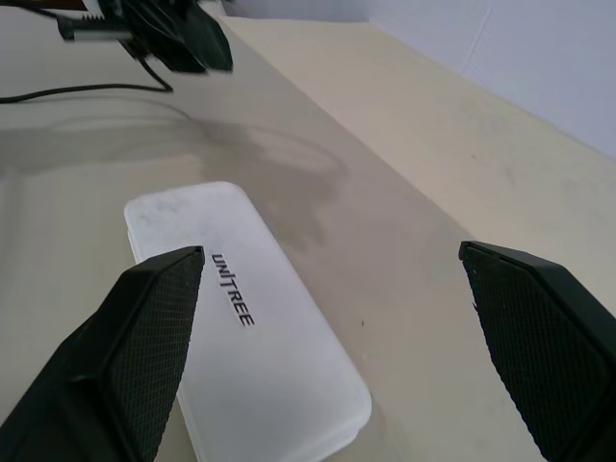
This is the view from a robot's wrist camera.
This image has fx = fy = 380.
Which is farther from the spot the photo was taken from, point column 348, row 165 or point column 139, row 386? That's point column 348, row 165.
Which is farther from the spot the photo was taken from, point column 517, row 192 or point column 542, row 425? That's point column 517, row 192.
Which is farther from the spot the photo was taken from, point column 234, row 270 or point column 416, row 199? That's point column 416, row 199.
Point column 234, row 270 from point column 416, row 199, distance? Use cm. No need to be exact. Close to 24 cm.
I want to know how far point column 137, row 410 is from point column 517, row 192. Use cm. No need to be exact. Best guess: 50 cm.
